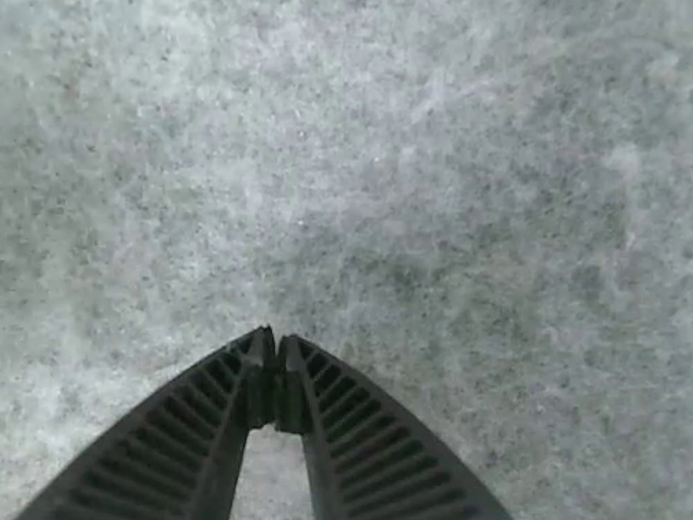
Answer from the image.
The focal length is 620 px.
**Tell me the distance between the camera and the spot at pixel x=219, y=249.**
13.9 cm.

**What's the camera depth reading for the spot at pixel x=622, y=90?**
13.7 cm.

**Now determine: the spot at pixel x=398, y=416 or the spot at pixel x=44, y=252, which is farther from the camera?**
The spot at pixel x=44, y=252.

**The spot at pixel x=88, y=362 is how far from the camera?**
13.8 cm.

